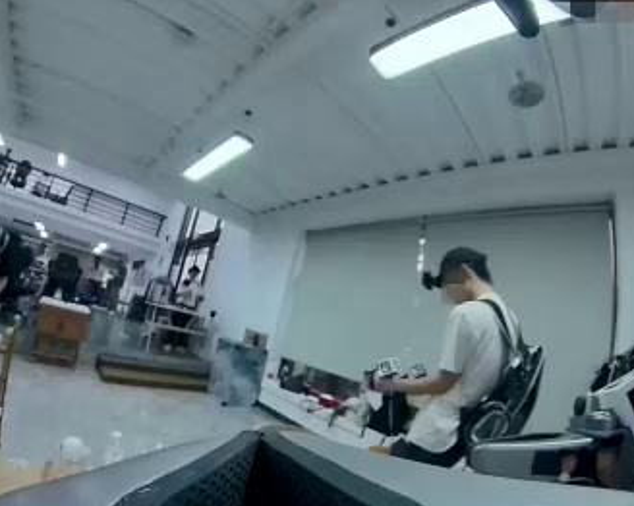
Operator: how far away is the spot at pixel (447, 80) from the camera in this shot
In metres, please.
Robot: approximately 1.814m
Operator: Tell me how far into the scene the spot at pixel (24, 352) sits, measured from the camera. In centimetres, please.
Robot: approximately 224.2cm
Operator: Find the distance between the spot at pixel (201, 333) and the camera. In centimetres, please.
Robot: approximately 437.1cm
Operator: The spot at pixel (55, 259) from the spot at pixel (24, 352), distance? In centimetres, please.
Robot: approximately 130.9cm
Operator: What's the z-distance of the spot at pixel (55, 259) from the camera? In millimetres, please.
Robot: approximately 2921mm
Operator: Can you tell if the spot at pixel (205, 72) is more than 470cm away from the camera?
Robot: no
